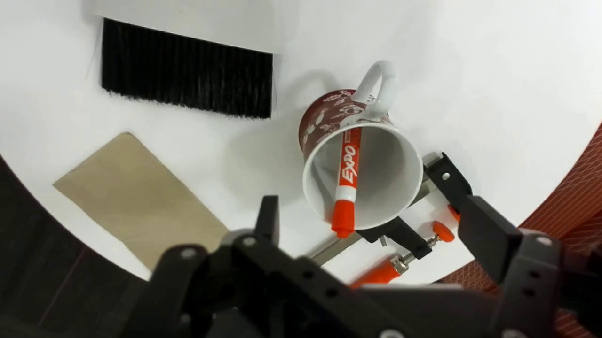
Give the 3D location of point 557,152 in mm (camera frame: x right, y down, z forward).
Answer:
(267, -19, 365)

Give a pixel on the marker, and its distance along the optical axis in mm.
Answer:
(348, 174), 254 mm

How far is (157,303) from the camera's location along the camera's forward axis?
8.7cm

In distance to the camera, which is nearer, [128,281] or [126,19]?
[126,19]

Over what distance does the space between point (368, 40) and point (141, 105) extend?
208mm

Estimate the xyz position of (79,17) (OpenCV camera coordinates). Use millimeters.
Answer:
(-177, -121, 272)

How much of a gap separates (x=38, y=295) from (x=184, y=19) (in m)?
1.688

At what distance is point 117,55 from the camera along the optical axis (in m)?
0.277

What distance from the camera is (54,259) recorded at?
136.8 centimetres

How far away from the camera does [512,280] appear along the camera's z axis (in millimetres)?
90

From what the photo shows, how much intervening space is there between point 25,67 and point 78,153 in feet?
0.271

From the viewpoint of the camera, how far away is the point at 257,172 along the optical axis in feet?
1.149

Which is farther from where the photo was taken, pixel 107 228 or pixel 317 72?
pixel 107 228

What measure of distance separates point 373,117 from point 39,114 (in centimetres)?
29.3

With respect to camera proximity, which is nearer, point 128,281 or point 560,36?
point 560,36

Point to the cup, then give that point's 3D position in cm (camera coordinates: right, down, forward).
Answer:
[385, 174], at (7.0, 0.3, 29.7)

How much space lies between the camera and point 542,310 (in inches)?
3.03

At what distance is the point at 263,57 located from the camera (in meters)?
0.285

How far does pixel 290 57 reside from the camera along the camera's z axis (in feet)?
0.976
